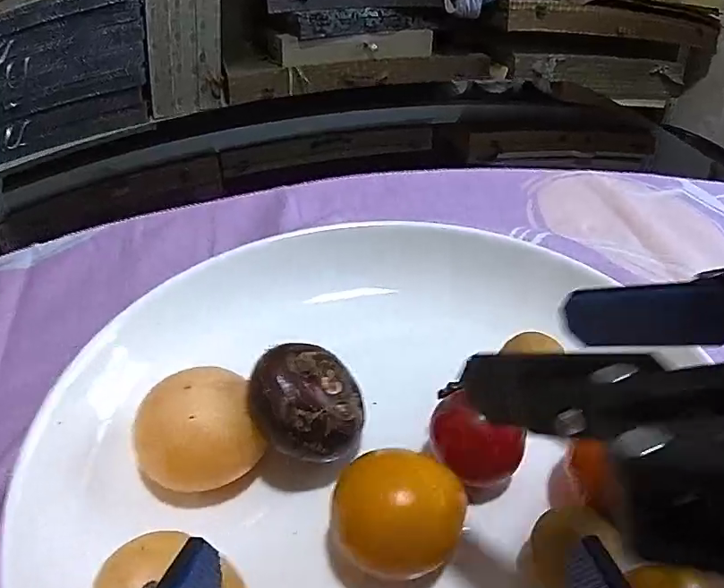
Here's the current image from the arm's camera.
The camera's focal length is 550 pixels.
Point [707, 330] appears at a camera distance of 128 millimeters.
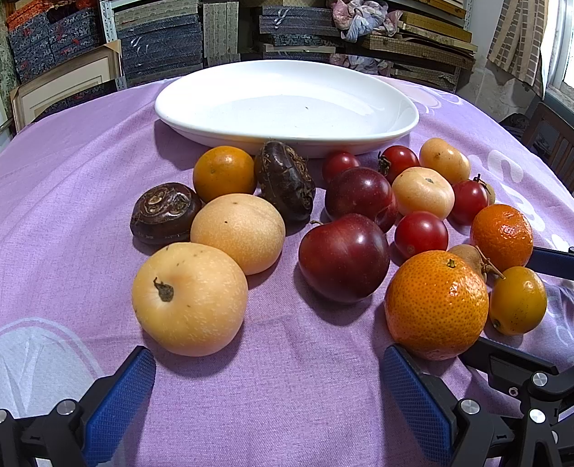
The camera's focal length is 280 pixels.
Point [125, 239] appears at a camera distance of 148 millimeters.
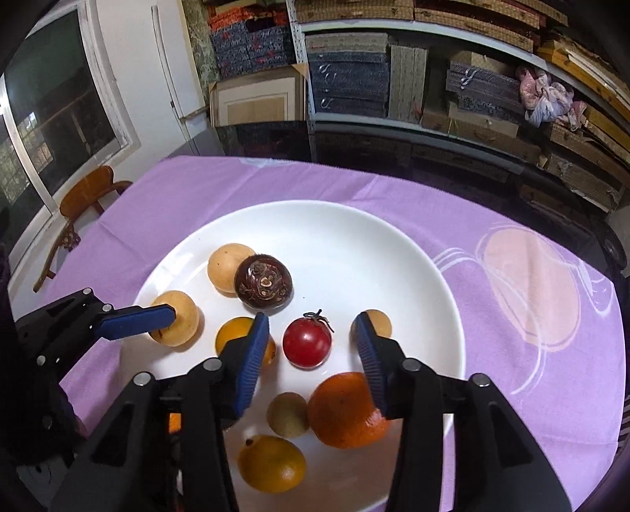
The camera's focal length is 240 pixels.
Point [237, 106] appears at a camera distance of 1131 millimeters.
